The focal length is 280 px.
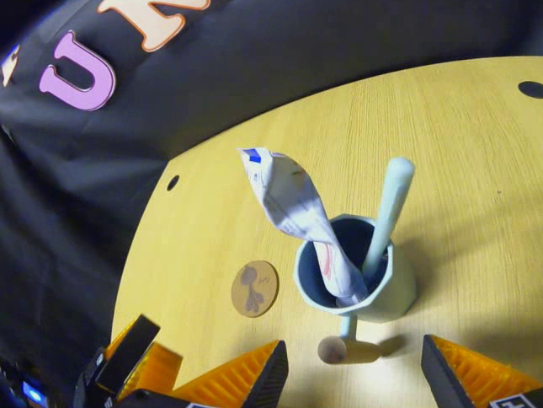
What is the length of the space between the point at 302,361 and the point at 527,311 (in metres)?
0.229

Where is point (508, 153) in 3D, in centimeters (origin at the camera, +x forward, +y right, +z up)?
(21.4, 25.7, 7.6)

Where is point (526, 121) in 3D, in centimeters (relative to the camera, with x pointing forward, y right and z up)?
(21.3, 30.5, 13.6)

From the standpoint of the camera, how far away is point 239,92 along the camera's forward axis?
579 millimetres

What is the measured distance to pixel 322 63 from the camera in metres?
0.476

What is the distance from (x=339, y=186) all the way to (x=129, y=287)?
60.5 cm

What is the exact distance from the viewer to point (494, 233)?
0.606 ft

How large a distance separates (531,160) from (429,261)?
0.181 metres

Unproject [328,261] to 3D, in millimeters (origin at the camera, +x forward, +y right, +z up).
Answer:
(170, 37, -43)

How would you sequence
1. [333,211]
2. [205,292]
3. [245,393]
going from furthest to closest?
[205,292]
[333,211]
[245,393]

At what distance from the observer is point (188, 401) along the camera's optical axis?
0.070 metres

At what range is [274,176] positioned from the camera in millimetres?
126

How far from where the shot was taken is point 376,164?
0.325 meters

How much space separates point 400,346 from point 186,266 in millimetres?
385

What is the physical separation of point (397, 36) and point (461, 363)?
554mm

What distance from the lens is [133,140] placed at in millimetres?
721

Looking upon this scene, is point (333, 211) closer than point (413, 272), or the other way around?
point (413, 272)

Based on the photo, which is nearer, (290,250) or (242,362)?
(242,362)

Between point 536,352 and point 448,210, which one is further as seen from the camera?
point 448,210

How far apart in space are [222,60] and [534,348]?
0.706 m

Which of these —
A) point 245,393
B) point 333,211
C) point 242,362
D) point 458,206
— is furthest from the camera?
point 333,211

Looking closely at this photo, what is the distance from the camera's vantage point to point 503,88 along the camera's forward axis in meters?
0.262

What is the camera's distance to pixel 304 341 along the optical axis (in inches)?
9.88
